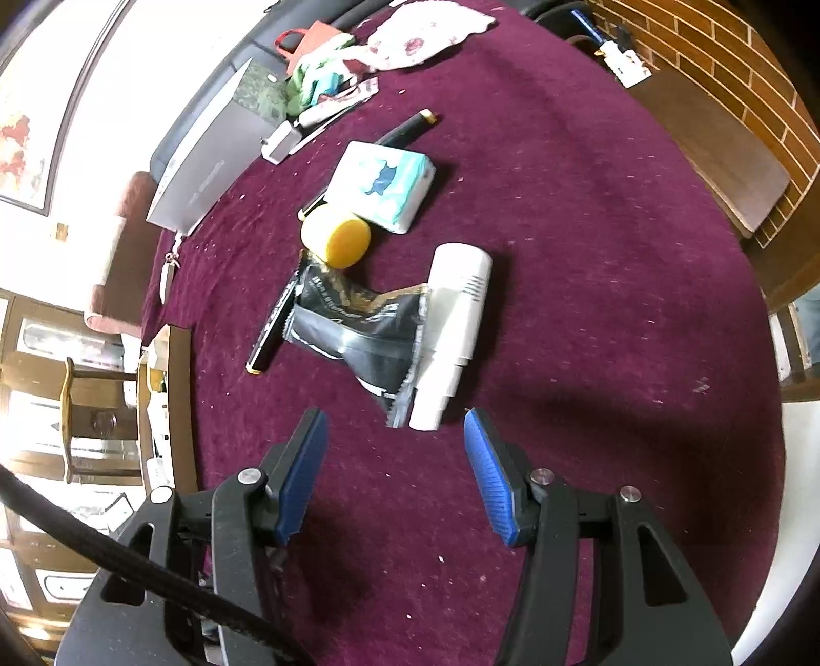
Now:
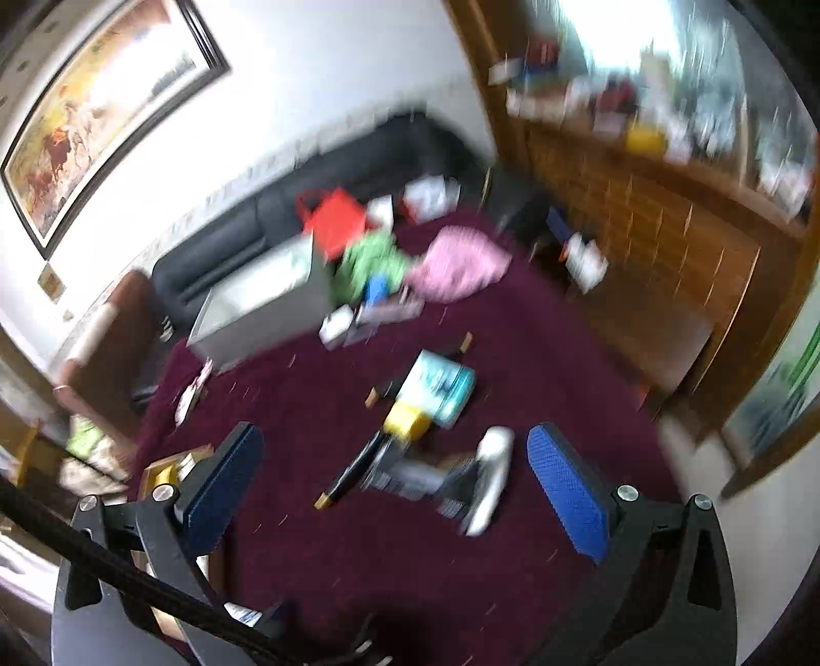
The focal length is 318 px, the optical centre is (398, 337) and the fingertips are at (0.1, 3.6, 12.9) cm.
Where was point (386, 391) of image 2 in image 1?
[316, 200]
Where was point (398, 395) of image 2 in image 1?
[321, 205]
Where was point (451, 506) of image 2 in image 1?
[371, 379]
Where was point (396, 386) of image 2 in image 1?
[324, 192]
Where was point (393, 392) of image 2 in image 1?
[319, 201]
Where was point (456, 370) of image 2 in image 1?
[396, 158]
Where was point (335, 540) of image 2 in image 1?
[267, 418]
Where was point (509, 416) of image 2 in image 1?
[487, 211]
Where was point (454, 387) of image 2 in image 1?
[393, 181]
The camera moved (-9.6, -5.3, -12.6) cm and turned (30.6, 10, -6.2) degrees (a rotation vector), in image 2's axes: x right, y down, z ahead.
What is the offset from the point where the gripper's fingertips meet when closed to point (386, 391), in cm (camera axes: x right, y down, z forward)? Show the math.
In image 1: (316, 200)
Lens distortion: small
Without the rotation = (316, 200) rotated by (-30.6, -10, 6.2) degrees = (268, 365)
Shift in x = 268 - 386 = -118 px
Pixels from centre = 268 - 398 = -130 px
Depth = (focal length * move right - pixels from centre * move ahead) / shift = (318 * (-9.6) - (-130) * (-12.6)) / (-118) = (-3052.8 - 1638) / (-118) = -4690.8 / (-118) = 39.8 cm
Right of the camera = (x - centre x) * depth / focal length = (386 - 398) * 39.8 / 318 = -1.5 cm
Down from the camera = (y - centre y) * depth / focal length = (391 - 337) * 39.8 / 318 = 6.8 cm
From the fingertips = (right, down, depth) - fingertips = (-1.5, 6.8, 39.8) - (0.1, 3.6, 12.9) = (-1.6, 3.2, 26.9) cm
Between the fingers? no
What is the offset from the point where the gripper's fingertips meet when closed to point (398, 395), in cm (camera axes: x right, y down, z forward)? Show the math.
In image 1: (321, 205)
Lens distortion: small
Without the rotation = (321, 205) rotated by (-30.6, -10, 6.2) degrees = (272, 370)
Shift in x = 272 - 398 = -126 px
Pixels from centre = 272 - 398 = -126 px
Depth = (focal length * move right - pixels from centre * move ahead) / shift = (318 * (-9.6) - (-126) * (-12.6)) / (-126) = (-3052.8 - 1587.6) / (-126) = -4640.4 / (-126) = 36.8 cm
Right of the camera = (x - centre x) * depth / focal length = (398 - 398) * 36.8 / 318 = 0.0 cm
Down from the camera = (y - centre y) * depth / focal length = (395 - 337) * 36.8 / 318 = 6.7 cm
From the fingertips = (right, down, depth) - fingertips = (0.0, 6.7, 36.8) - (0.1, 3.6, 12.9) = (-0.1, 3.1, 23.9) cm
Between the fingers? no
